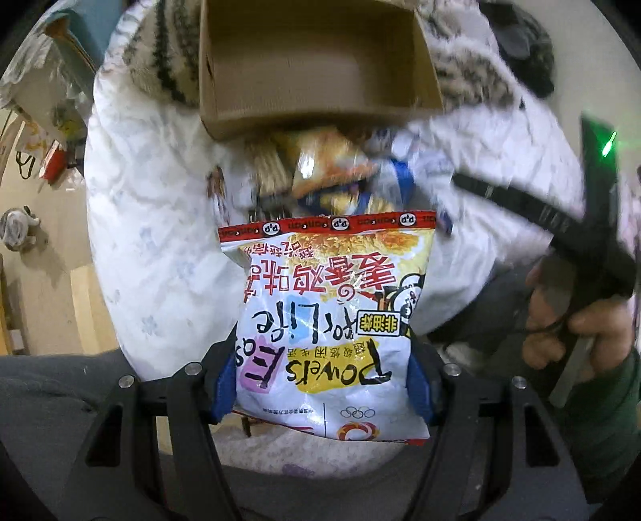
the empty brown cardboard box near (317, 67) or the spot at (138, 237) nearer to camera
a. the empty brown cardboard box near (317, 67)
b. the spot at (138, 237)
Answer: b
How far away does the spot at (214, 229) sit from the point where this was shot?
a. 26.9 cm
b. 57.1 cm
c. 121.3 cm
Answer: a
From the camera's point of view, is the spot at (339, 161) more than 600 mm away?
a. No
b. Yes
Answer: a
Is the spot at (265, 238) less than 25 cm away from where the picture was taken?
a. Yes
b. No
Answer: a
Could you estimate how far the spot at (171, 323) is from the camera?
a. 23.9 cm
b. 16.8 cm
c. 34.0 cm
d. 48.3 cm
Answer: a
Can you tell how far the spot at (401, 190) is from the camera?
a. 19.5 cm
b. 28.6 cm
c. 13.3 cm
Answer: b
